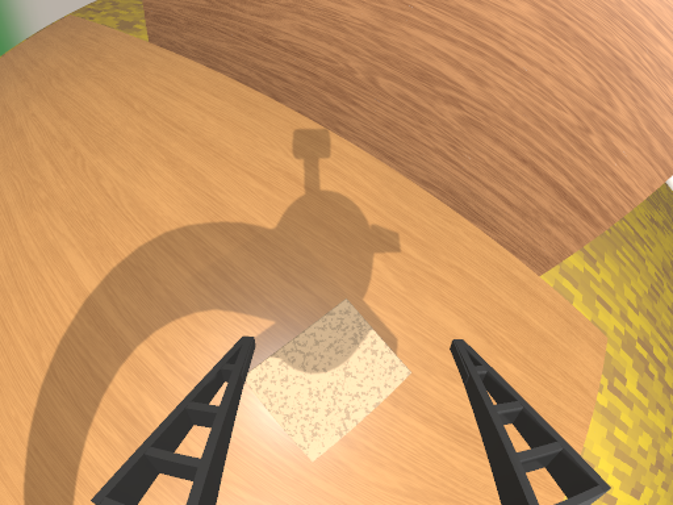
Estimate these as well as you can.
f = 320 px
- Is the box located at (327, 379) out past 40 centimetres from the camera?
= No.
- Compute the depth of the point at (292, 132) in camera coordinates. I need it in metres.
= 0.367
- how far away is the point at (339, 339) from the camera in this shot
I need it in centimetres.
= 22.3
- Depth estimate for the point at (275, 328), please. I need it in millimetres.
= 257
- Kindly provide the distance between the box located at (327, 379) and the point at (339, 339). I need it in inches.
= 1.2
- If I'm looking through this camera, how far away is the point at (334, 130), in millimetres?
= 737
